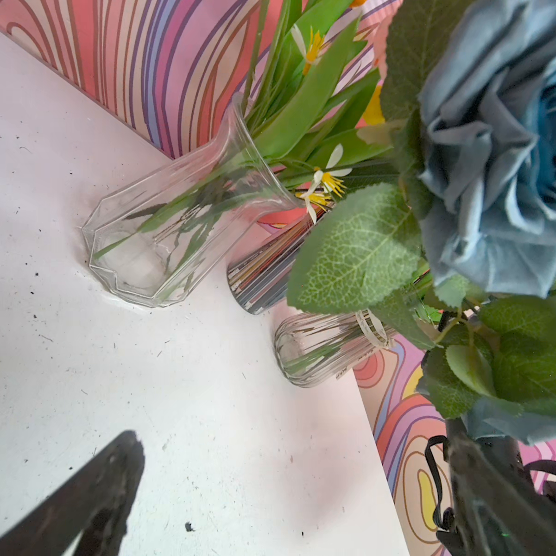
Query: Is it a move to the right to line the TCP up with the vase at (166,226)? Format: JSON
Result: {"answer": false}
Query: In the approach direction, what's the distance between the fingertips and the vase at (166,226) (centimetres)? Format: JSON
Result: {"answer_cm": 18.2}
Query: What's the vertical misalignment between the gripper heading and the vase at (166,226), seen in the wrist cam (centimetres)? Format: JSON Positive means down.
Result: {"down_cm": -0.5}
